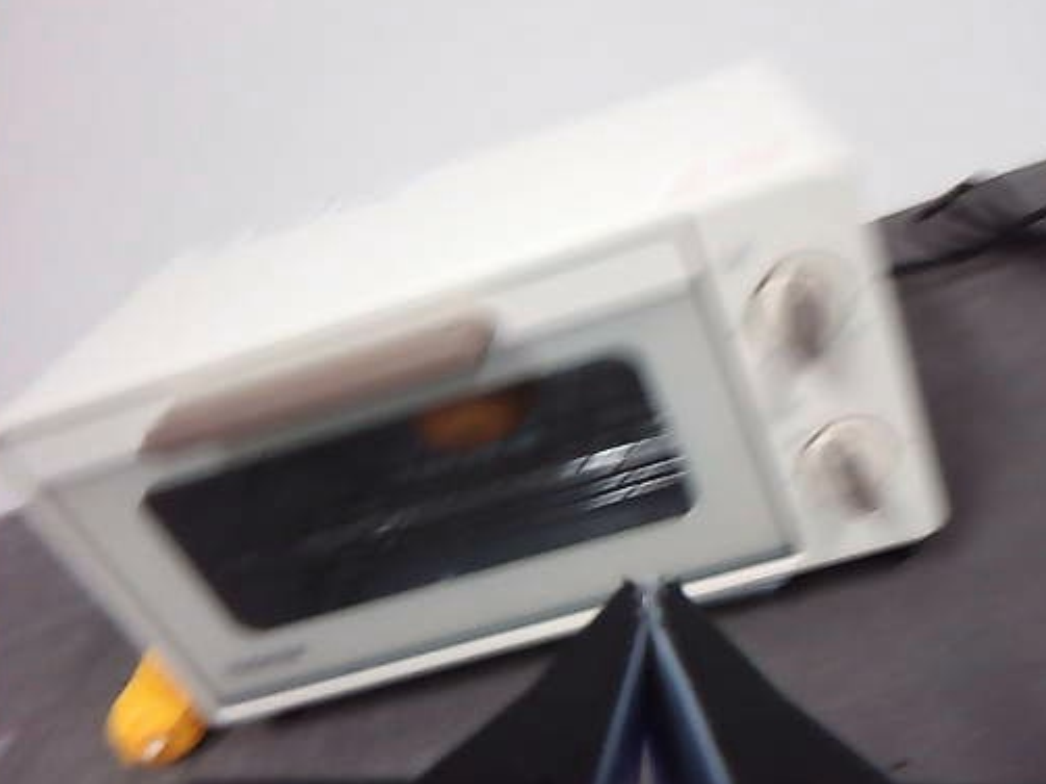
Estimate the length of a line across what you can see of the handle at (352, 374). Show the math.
True size ≈ 13.4 cm
Endpoints: (147, 435), (492, 333)
Apparent size = √((492 - 147)² + (435 - 333)²) = 360 px
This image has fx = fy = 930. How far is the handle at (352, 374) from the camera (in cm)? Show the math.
Distance = focal length × true size / apparent size = 930 × 13.4 / 360 = 34.6 cm
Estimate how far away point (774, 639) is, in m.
0.42
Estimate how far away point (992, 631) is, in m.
0.39
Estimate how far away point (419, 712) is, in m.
0.45
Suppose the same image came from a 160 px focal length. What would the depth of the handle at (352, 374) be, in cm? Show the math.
Distance = focal length × true size / apparent size = 160 × 13.4 / 360 = 6.0 cm
